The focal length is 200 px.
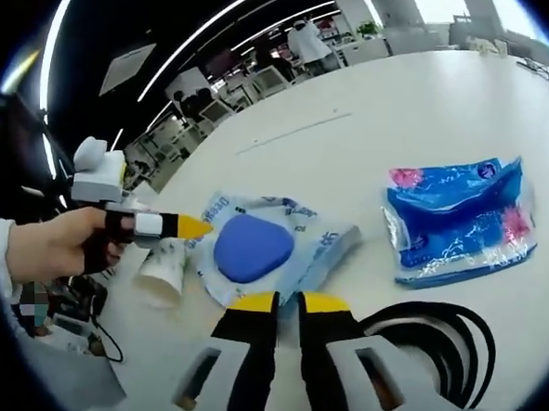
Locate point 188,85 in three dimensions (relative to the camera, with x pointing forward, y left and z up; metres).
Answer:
(4.346, 2.469, 3.325)

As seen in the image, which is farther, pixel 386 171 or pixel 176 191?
pixel 176 191

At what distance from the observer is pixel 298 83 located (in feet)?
7.393

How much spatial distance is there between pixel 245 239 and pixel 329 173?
13.6 centimetres

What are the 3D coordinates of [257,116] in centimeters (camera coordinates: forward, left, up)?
(70.3, 6.8, 34.5)

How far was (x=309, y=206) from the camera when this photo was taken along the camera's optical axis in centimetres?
22.6

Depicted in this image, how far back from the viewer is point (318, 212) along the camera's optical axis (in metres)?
0.212

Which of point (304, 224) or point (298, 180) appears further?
point (298, 180)

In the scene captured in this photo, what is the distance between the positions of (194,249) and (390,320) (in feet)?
0.857

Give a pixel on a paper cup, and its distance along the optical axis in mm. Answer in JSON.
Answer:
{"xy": [165, 273], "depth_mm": 200}

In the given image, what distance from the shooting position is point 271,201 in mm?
245

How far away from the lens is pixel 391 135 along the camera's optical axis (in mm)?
231

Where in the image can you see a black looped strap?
[445, 341]

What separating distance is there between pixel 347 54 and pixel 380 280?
117.91 inches

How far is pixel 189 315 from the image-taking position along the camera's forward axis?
0.203 meters

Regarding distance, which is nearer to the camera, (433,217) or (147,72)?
(433,217)

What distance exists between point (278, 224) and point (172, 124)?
18.512ft

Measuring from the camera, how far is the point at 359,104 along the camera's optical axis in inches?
13.83

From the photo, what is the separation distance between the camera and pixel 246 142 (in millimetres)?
530
